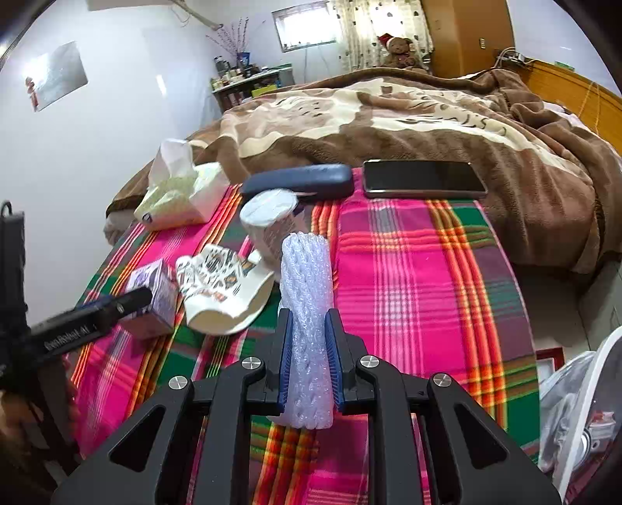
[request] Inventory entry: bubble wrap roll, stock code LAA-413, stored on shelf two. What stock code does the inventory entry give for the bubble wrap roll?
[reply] LAA-413
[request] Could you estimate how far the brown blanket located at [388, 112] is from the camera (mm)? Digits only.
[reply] 672
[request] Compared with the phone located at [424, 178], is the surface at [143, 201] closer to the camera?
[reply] no
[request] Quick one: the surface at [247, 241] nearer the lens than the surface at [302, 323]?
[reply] no
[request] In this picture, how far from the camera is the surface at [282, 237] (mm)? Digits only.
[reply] 194
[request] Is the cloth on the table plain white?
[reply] No, it is a colourful plaid with a lot of pink.
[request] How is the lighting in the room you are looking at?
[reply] Bright, even indoor light
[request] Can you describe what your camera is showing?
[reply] Your black gripper is around a piece of bubble wrap above a table with a bright plaid cloth, holding a phone, a dark blue case, tissues and paper cups, with a blanket-covered bed behind it.
